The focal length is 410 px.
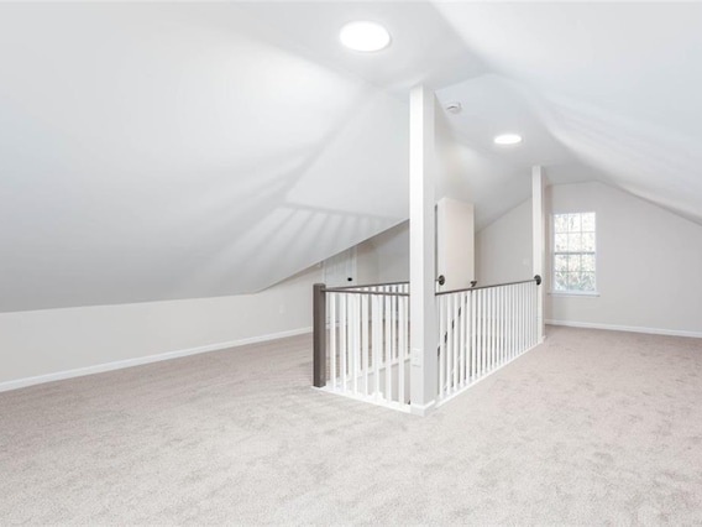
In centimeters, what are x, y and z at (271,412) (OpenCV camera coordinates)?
(-58, 109, 299)

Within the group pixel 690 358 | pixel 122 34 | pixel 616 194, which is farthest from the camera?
pixel 616 194

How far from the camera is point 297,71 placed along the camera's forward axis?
2.55m

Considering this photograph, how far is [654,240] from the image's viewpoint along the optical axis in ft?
19.4

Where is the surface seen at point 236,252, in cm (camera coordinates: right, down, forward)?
(-120, -11, 433)

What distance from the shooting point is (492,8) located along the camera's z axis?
162 centimetres

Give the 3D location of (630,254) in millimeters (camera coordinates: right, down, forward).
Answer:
(4336, -143, 6102)

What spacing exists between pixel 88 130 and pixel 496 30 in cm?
218

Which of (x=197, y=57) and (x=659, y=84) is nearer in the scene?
(x=659, y=84)

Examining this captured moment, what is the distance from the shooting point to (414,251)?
9.73 ft

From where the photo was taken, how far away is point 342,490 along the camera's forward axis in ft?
6.49

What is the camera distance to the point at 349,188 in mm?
4204

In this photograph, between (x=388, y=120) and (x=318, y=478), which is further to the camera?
(x=388, y=120)

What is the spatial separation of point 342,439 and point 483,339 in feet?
6.70

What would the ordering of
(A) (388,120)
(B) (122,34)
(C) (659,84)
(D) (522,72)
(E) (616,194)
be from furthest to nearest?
1. (E) (616,194)
2. (A) (388,120)
3. (D) (522,72)
4. (B) (122,34)
5. (C) (659,84)

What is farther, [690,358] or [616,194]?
[616,194]

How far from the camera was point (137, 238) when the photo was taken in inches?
132

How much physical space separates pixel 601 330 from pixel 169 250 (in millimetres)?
6103

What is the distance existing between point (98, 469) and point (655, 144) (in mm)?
3648

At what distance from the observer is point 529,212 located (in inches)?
273

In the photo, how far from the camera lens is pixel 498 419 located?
276cm

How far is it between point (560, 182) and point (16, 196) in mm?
6762

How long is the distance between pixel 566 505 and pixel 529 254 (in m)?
5.70
